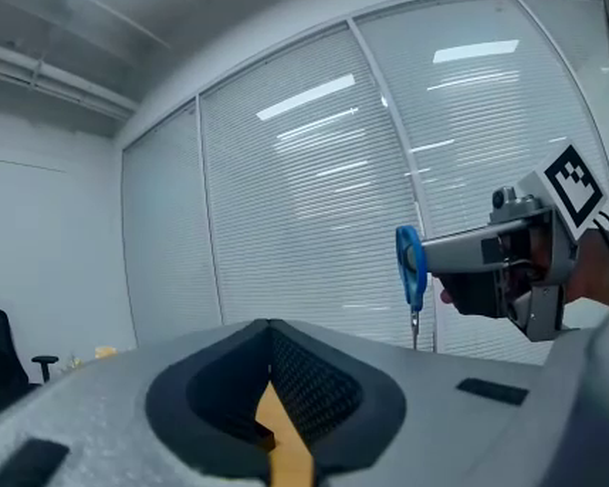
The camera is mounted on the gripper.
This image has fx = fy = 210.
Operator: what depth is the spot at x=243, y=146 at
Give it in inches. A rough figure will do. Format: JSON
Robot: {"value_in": 44}
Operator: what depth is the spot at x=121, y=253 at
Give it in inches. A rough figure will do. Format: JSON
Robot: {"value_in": 63}
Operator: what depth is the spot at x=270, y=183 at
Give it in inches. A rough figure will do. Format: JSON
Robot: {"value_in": 42}
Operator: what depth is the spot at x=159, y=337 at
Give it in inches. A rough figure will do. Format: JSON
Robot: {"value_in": 56}
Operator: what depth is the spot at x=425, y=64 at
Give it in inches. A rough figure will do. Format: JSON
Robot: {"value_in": 31}
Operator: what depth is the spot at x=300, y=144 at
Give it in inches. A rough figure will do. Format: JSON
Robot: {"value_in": 40}
